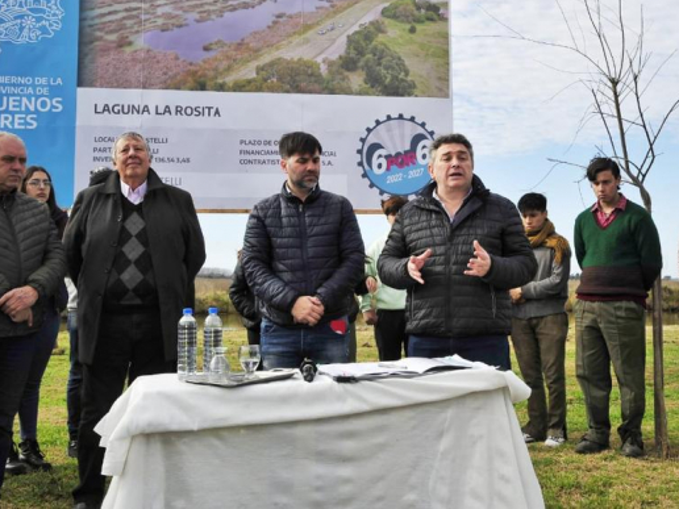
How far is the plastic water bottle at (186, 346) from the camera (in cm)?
320.5
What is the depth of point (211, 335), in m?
3.23
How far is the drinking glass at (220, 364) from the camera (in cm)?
300.0
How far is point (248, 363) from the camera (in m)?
3.06
